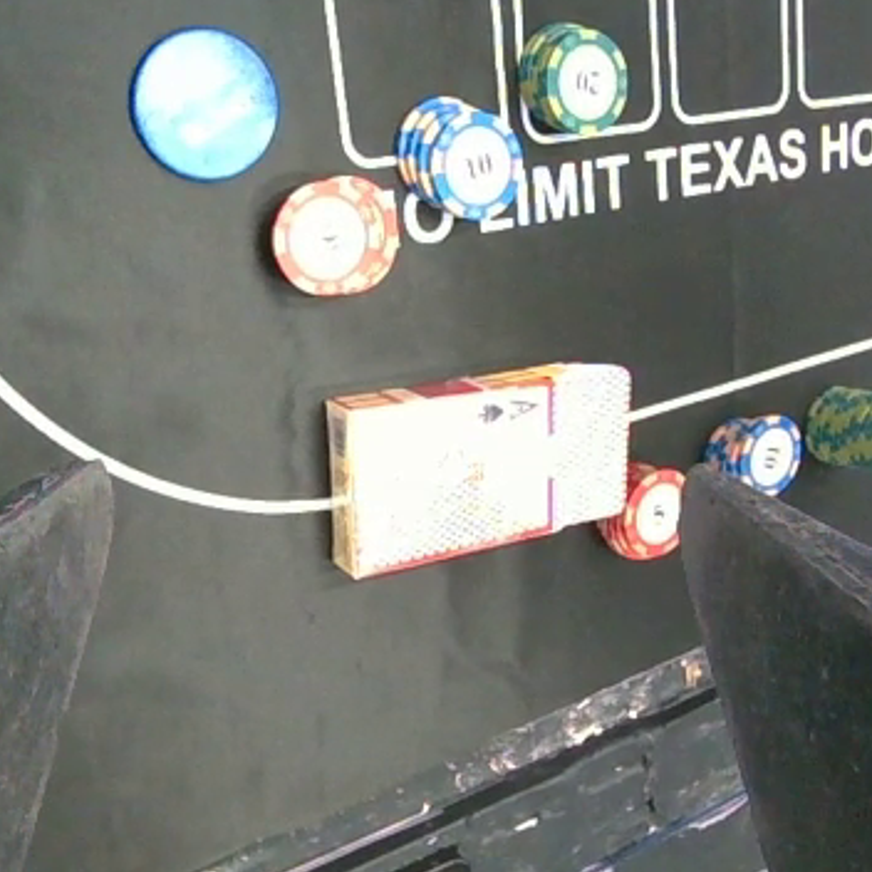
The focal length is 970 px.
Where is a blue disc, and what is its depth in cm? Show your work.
Pixel: (206, 102)
Edges: (205, 28), (205, 179)
Apparent size = 179 - 28 = 151 px
Real size: about 4.9 cm
Depth = focal length * real size / apparent size = 970 * 4.9 / 151 = 31.5 cm
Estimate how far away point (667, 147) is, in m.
0.42
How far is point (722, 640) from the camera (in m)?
0.12
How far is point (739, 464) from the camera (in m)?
0.45
